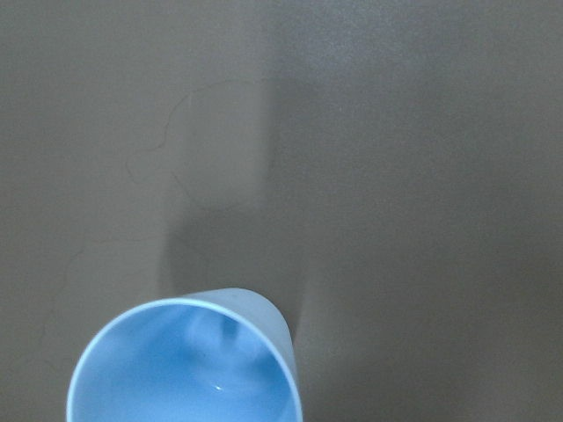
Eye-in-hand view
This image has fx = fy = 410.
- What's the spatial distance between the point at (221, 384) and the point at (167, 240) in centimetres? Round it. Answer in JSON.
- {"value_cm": 8}
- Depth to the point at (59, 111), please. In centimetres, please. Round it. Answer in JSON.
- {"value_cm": 23}
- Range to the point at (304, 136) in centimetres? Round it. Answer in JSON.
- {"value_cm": 21}
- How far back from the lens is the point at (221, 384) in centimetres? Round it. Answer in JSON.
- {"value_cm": 21}
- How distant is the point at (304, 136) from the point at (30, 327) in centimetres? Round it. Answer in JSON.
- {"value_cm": 19}
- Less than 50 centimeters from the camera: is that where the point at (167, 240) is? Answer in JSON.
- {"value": true}
